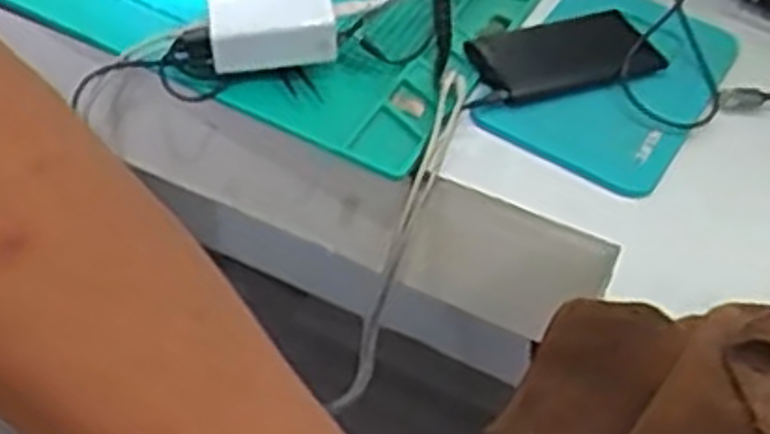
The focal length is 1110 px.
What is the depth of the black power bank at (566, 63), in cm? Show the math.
Endpoints: (479, 81), (655, 48)
Real size ≈ 13.3 cm
Size in pixels = √((655 - 479)² + (81 - 48)²) = 179 px
Depth = focal length · real size / size in pixels = 1110 · 13.3 / 179 = 82.5 cm
